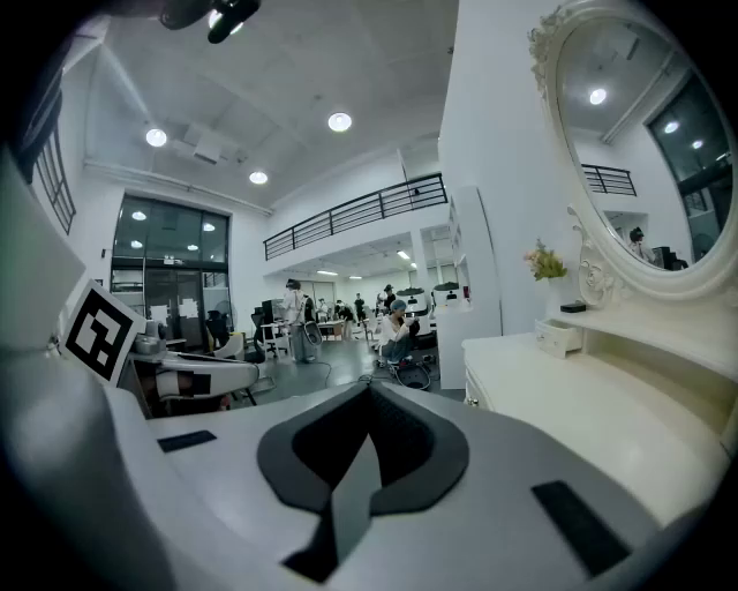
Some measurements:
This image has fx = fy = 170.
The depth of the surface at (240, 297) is 4423 mm.
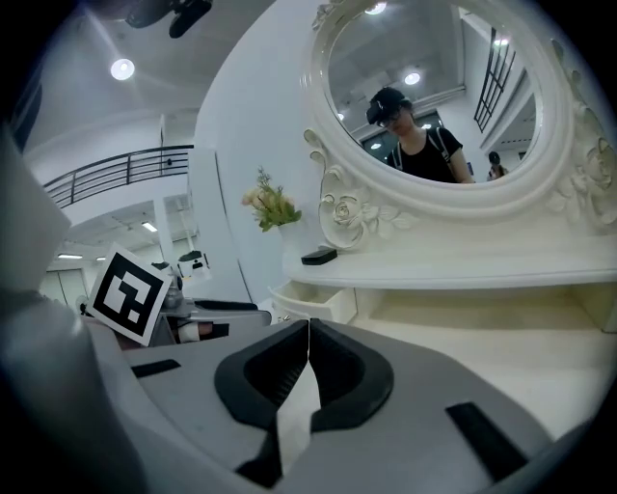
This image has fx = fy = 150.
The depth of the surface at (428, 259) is 187 mm.
